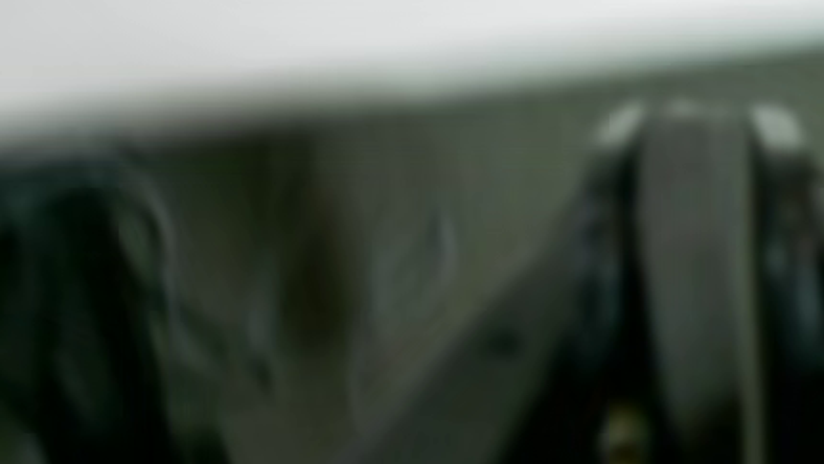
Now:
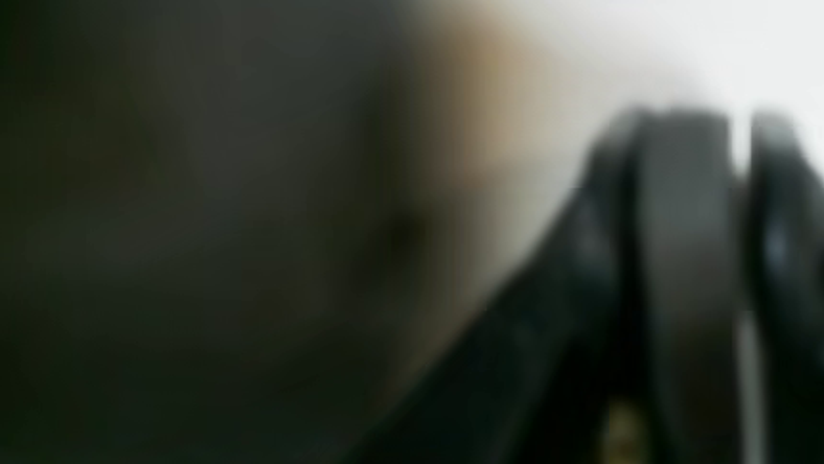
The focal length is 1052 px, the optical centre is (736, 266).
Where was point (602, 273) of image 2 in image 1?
on the gripper
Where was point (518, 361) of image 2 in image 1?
on the gripper
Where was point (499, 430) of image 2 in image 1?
on the gripper
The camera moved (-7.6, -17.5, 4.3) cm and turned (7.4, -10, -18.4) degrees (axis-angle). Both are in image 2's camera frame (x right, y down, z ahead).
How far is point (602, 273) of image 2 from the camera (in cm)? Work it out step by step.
Match in image 1: it moves with the camera, so can't triangulate
Depth by eye ≈ 9.4 cm
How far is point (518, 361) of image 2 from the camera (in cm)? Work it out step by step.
Match in image 1: it moves with the camera, so can't triangulate
Depth by eye ≈ 8.2 cm
